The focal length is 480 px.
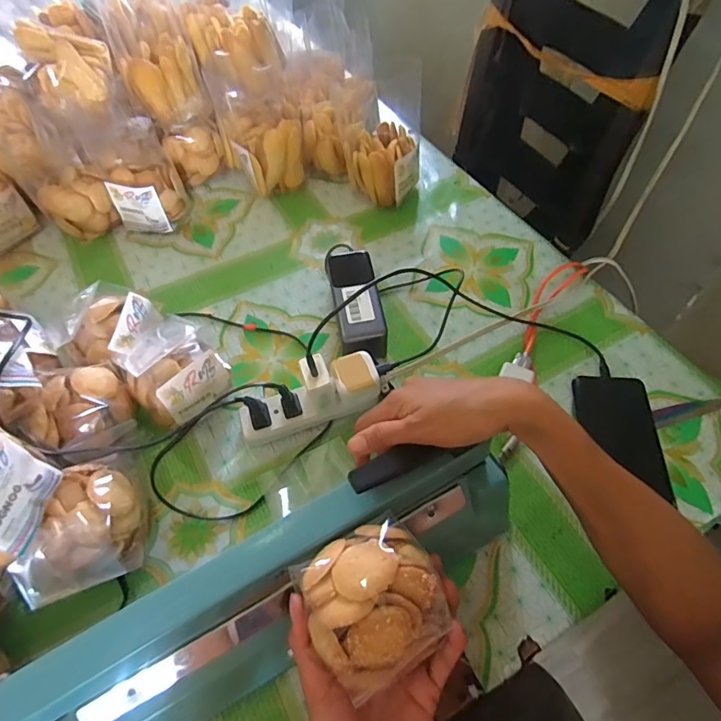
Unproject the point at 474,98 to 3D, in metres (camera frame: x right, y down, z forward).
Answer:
(0.214, -0.490, 0.897)

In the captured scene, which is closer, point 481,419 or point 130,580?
point 481,419

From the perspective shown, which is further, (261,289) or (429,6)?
(429,6)

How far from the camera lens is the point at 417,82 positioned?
1.493 metres

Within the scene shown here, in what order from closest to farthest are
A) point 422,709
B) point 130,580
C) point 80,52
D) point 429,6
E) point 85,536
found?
point 422,709 → point 85,536 → point 130,580 → point 80,52 → point 429,6

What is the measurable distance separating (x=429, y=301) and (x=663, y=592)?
1.276 feet

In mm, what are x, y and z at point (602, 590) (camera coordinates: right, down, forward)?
(209, 198, 413)

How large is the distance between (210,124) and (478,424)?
63.7cm

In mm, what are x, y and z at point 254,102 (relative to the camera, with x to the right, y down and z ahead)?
(-154, -375, 697)

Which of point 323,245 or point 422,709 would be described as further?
point 323,245

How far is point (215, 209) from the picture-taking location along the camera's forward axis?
2.351 ft

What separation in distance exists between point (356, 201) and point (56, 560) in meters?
0.563

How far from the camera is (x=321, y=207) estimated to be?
2.364 feet

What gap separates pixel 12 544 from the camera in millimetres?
352

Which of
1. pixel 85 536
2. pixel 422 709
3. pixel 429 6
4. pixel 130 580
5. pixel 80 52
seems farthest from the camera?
pixel 429 6

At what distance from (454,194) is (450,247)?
119 mm

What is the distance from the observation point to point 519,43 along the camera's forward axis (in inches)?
29.85

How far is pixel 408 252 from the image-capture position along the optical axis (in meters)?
0.656

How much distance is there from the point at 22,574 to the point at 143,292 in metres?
0.358

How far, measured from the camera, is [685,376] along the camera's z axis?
0.536m

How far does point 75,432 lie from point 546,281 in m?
0.564

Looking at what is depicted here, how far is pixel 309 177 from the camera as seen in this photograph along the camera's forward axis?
0.755 m

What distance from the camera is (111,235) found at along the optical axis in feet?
2.259
